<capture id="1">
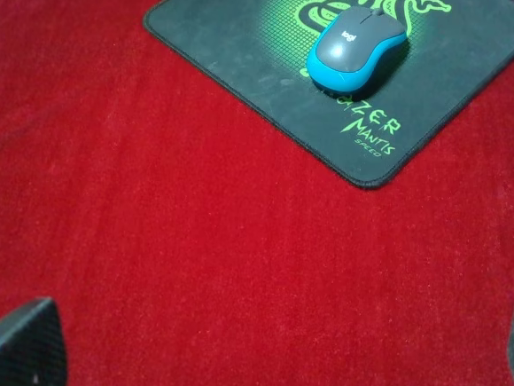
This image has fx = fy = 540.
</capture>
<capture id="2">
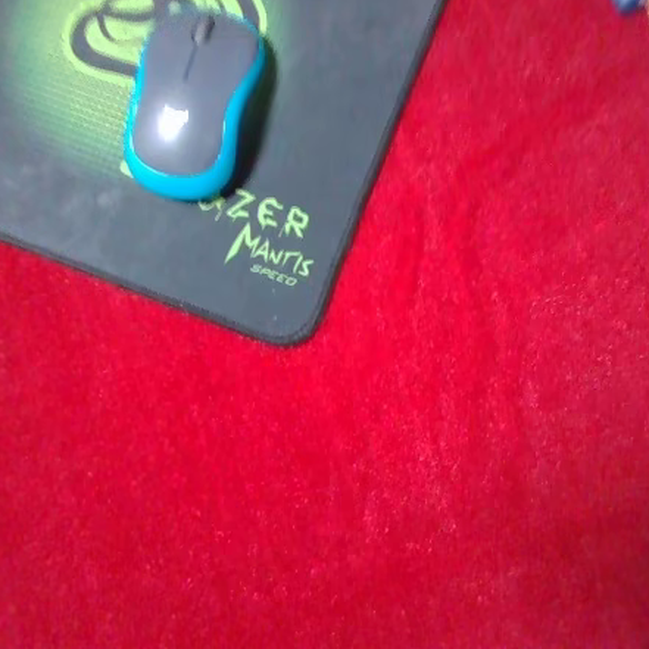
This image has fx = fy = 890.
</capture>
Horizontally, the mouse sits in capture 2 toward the left.
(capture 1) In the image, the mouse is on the right.
